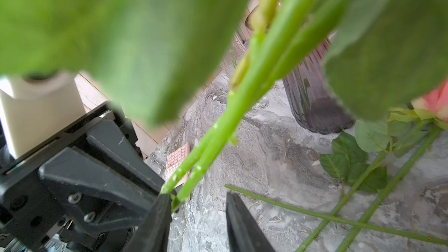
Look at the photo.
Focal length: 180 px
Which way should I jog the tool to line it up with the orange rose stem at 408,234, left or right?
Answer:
right
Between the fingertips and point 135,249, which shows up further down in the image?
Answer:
point 135,249
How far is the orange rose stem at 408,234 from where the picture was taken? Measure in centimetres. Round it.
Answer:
~18 centimeters
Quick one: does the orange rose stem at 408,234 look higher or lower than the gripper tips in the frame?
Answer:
lower
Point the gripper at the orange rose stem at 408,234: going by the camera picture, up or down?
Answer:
down
